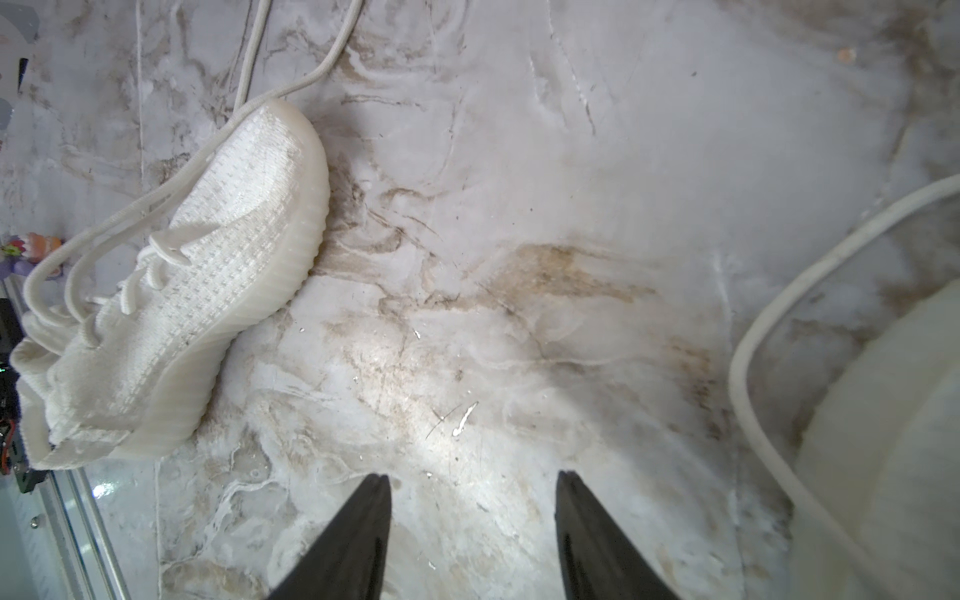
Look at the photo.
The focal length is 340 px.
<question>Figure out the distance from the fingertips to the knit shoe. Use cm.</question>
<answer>~20.3 centimeters</answer>
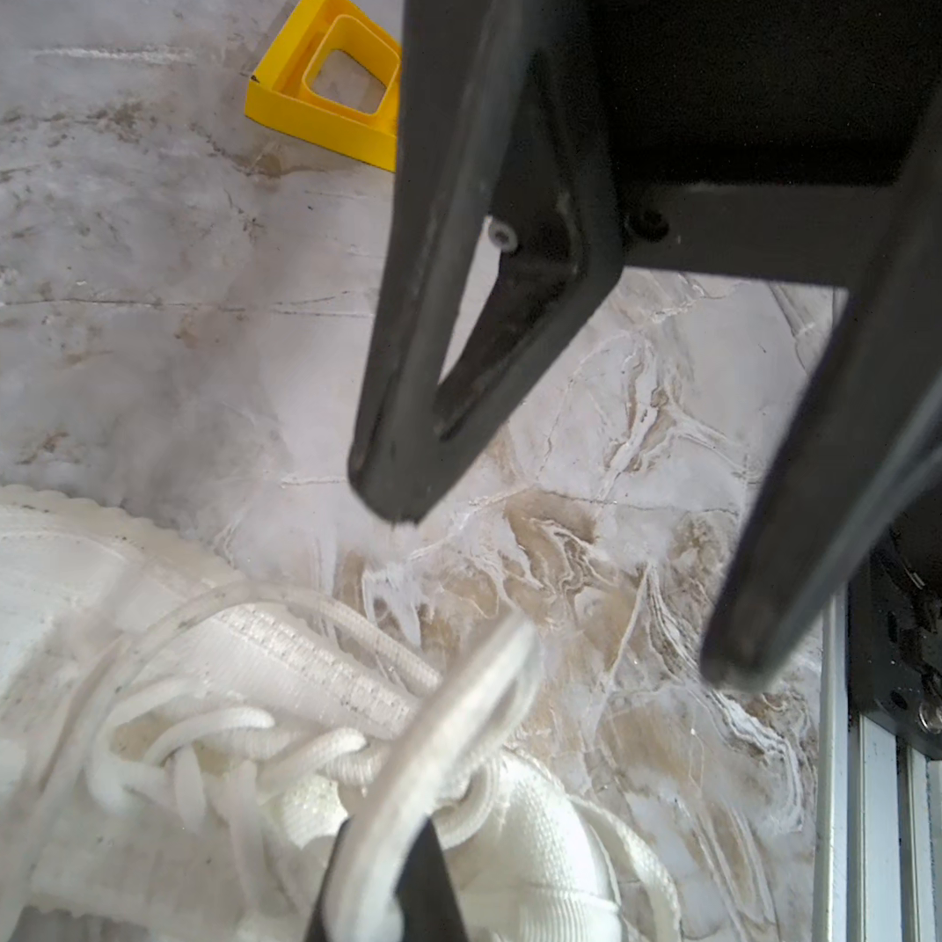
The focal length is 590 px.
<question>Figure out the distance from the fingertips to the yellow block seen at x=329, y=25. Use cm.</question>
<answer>~34.5 centimeters</answer>
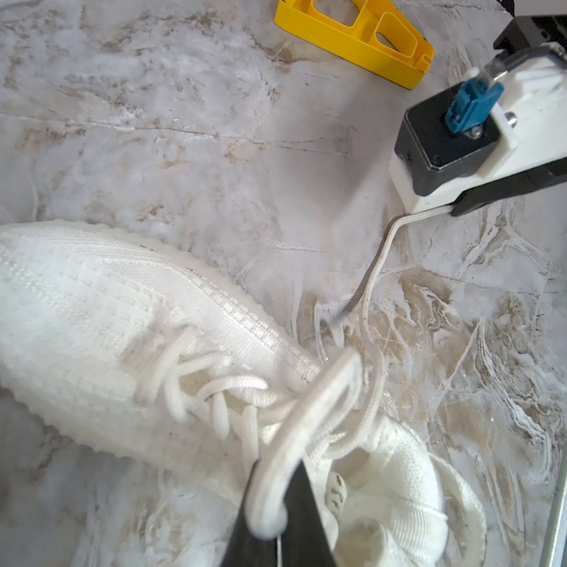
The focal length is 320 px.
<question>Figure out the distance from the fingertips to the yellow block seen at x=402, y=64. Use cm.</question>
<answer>~29.6 centimeters</answer>
